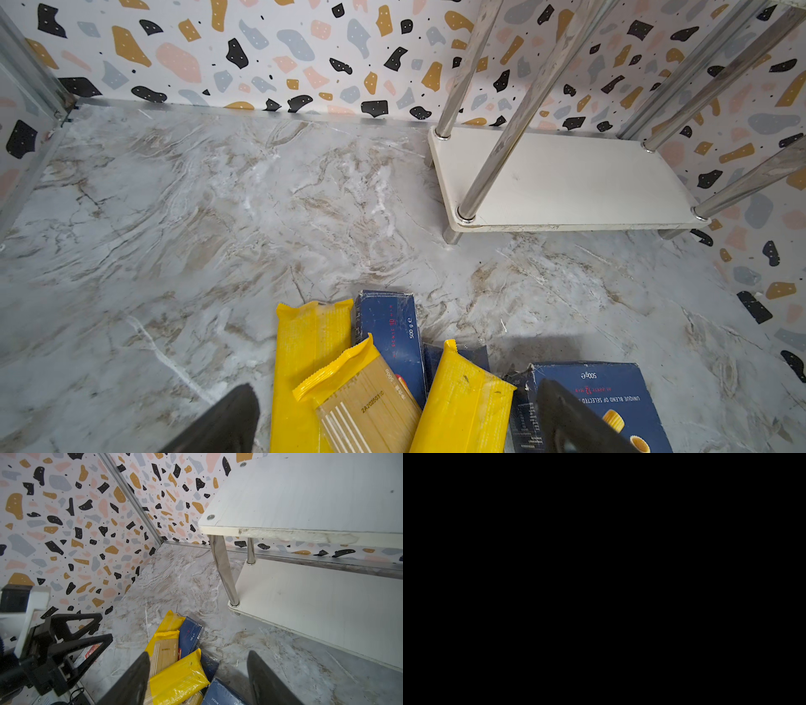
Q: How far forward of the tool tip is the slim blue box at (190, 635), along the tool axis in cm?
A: 27.2
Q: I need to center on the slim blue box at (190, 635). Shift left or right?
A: left
